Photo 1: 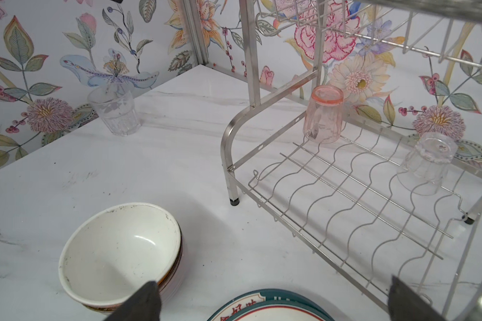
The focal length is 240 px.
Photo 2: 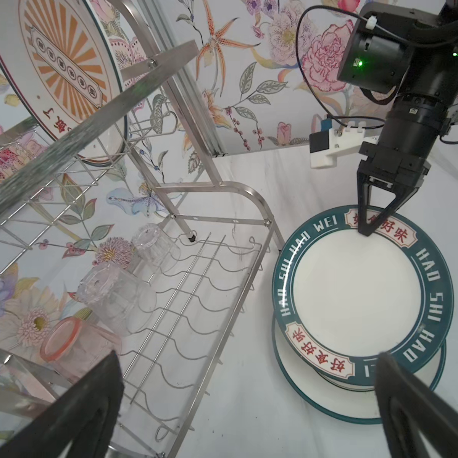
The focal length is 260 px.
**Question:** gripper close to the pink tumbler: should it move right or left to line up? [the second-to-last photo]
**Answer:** right

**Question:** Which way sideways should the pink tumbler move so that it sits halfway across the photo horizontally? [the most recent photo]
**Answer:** right

